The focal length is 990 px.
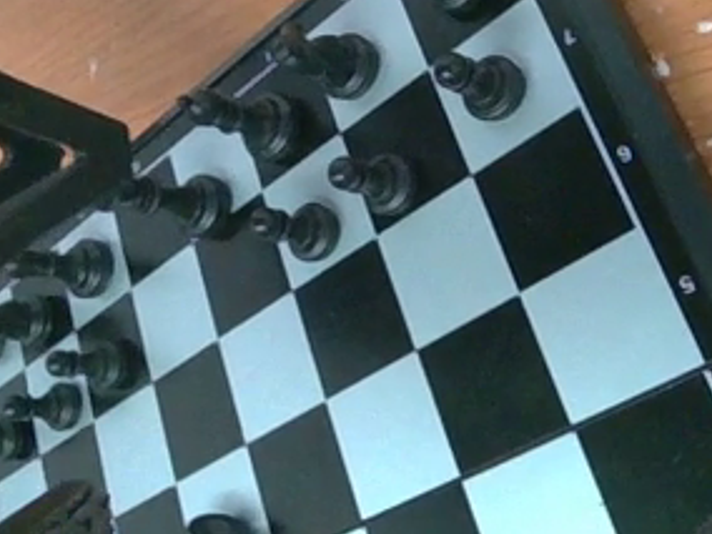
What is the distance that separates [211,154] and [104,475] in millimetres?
107

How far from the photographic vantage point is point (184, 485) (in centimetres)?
29.0

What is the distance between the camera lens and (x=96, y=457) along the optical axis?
0.32 meters

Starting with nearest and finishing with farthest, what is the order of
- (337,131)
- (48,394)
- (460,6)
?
(460,6)
(337,131)
(48,394)

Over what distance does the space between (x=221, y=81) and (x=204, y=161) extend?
2.5cm

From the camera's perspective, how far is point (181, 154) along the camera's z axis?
304mm

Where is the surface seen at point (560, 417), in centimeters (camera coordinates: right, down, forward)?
(4.5, 3.2, 21.4)

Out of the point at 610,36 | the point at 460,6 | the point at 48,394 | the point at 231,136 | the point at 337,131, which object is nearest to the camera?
the point at 610,36

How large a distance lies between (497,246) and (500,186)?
0.56 inches

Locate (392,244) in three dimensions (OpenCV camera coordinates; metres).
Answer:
(0.009, -0.006, 0.248)

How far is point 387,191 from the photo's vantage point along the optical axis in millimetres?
243

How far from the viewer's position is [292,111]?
269 millimetres

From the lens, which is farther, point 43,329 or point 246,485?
point 43,329

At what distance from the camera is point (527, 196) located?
0.22 m

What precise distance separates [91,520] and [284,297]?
18.2 cm

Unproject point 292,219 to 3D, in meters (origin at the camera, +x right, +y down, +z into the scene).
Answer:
(-0.017, -0.013, 0.262)

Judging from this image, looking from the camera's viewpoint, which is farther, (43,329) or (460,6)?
(43,329)

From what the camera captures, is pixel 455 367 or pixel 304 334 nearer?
pixel 455 367

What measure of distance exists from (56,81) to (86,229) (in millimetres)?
83

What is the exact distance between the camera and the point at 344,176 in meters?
0.23

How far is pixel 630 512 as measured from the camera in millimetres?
203

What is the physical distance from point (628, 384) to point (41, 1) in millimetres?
298

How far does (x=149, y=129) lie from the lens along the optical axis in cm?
31.9
